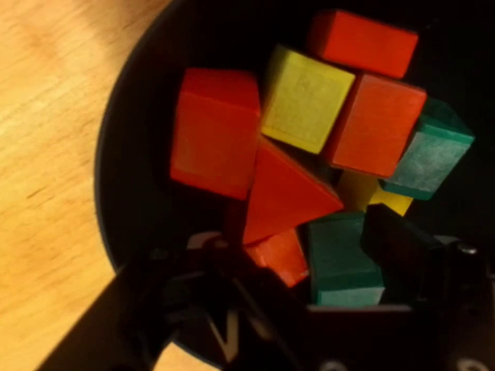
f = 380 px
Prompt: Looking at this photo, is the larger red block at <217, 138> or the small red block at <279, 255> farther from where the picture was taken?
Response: The small red block

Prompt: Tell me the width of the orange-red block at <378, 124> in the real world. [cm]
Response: 2.8 centimeters

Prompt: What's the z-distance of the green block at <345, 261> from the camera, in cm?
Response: 16.5 centimeters

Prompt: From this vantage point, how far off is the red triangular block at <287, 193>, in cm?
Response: 15.1 centimeters

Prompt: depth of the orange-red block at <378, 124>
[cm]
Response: 14.3 centimeters

